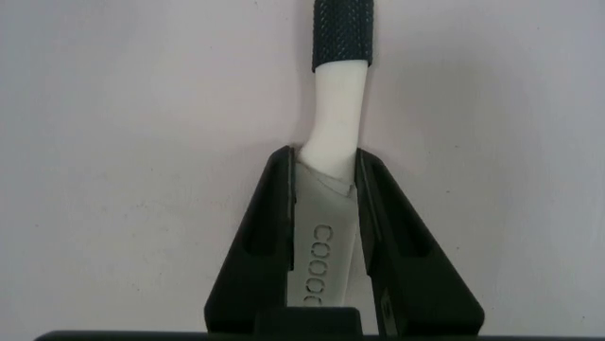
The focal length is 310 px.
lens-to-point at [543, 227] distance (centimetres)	15
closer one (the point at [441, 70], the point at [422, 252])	point at [422, 252]
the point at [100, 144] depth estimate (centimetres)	14
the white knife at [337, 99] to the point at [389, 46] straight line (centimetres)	4
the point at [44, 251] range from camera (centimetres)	14
